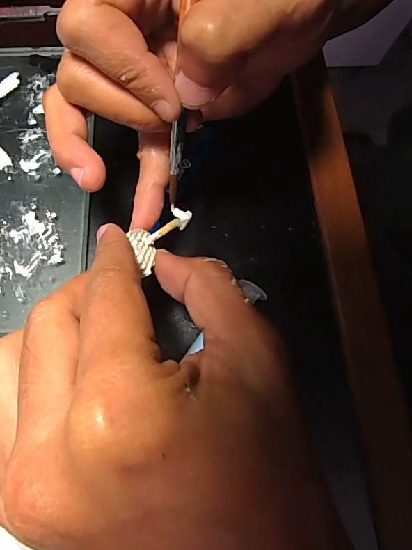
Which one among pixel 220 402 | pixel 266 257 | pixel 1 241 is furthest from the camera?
pixel 266 257

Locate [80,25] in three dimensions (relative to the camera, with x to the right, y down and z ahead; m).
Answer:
(-0.042, -0.082, 0.114)

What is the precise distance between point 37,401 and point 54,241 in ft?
0.41

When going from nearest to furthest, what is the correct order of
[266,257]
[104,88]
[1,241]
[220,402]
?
[220,402] → [104,88] → [1,241] → [266,257]

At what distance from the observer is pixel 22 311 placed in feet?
0.65

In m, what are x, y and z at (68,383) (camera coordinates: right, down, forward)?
(-0.039, 0.030, 0.106)

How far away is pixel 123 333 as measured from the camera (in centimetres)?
10.1

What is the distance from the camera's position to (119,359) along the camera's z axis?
9.3 centimetres

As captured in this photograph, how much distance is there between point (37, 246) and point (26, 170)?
2.01 inches

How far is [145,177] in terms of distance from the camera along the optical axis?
17.3cm

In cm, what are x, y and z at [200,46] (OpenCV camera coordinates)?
(-0.3, -6.9, 11.3)

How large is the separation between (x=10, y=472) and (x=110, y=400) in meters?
0.03

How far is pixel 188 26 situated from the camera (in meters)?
0.11

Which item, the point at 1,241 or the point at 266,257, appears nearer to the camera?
the point at 1,241

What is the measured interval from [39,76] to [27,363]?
21.1cm

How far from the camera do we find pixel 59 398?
0.332 feet

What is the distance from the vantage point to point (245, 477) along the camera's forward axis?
0.341 ft

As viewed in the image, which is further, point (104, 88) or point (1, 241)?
point (1, 241)

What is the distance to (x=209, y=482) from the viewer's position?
9.7 centimetres

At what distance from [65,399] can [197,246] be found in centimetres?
14.3

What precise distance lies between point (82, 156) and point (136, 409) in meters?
0.10

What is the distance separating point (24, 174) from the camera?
21.4 centimetres
